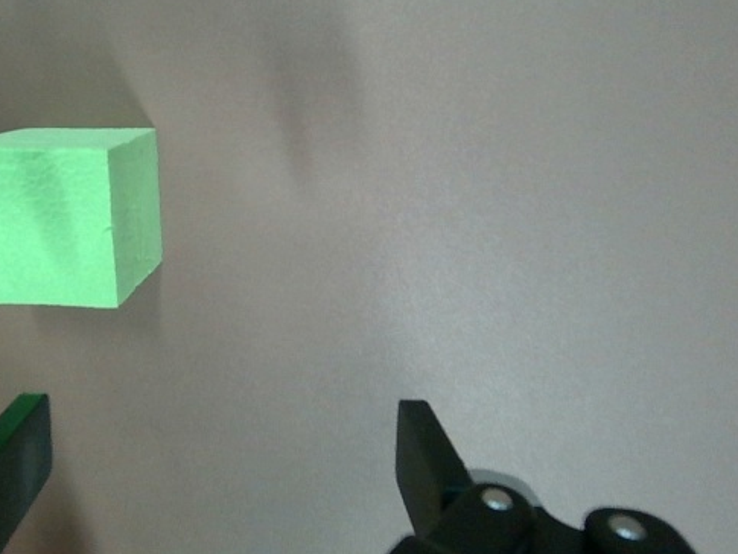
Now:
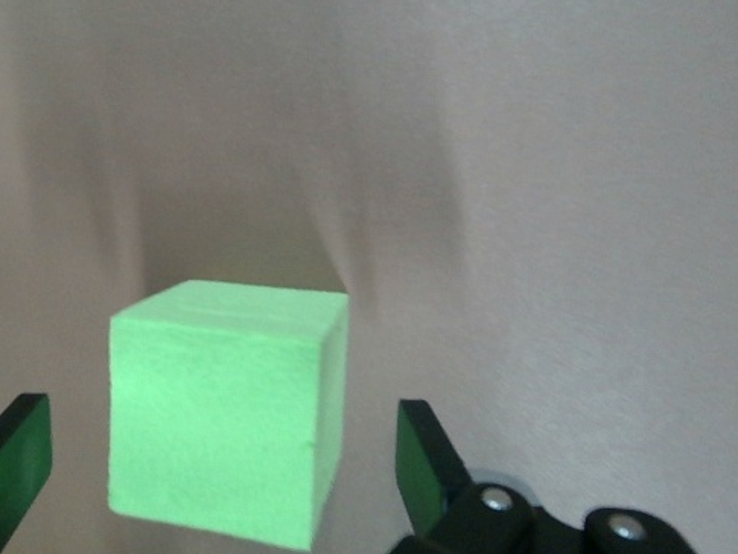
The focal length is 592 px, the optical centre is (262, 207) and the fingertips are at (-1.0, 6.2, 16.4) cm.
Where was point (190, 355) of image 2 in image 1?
[10, 170]
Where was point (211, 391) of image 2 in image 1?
[30, 197]
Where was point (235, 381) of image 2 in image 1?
[47, 186]
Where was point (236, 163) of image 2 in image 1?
[50, 20]
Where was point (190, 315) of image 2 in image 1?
[10, 142]
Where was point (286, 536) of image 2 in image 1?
[100, 299]
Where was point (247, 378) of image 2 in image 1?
[56, 183]
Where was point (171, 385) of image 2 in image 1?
out of view
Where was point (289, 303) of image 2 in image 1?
[100, 134]
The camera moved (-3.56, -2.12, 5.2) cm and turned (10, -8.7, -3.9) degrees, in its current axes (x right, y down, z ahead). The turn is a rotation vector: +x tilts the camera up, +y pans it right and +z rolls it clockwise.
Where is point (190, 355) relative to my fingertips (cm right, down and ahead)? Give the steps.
Match in image 1: (10, 170)
Lens distortion: small
Corrected for the turn = (10, 170) rotated by (-10, 8.7, 3.9) degrees = (110, 260)
Disparity in y = 260 - 355 = -95 px
Pixels from centre = 260 - 207 = 53 px
Depth = (focal length * move down - pixels from centre * move ahead) / disparity = (592 * (-2.12) - 53 * 5.2) / (-95) = (-1255.04 - 275.6) / (-95) = -1530.64 / (-95) = 16.1 cm
Right of the camera = (x - centre x) * depth / focal length = (190 - 262) * 16.1 / 592 = -2.0 cm
Down from the camera = (y - centre y) * depth / focal length = (355 - 207) * 16.1 / 592 = 4.0 cm
From the fingertips = (right, down, depth) - fingertips = (-2.0, 4.0, 16.1) - (-1.0, 6.2, 16.4) = (-1.0, -2.2, -0.3) cm
Would closing now pinch that exact spot? no
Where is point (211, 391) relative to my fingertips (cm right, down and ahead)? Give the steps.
Match in image 1: (30, 197)
Lens distortion: small
Corrected for the turn = (30, 197) rotated by (-10, 8.7, 3.9) degrees = (125, 287)
Disparity in y = 287 - 391 = -104 px
Pixels from centre = 287 - 207 = 80 px
Depth = (focal length * move down - pixels from centre * move ahead) / disparity = (592 * (-2.12) - 80 * 5.2) / (-104) = (-1255.04 - 416) / (-104) = -1671.04 / (-104) = 16.1 cm
Right of the camera = (x - centre x) * depth / focal length = (211 - 262) * 16.1 / 592 = -1.4 cm
Down from the camera = (y - centre y) * depth / focal length = (391 - 207) * 16.1 / 592 = 5.0 cm
From the fingertips = (right, down, depth) - fingertips = (-1.4, 5.0, 16.1) - (-1.0, 6.2, 16.4) = (-0.4, -1.2, -0.3) cm
Would closing now pinch that exact spot? maybe
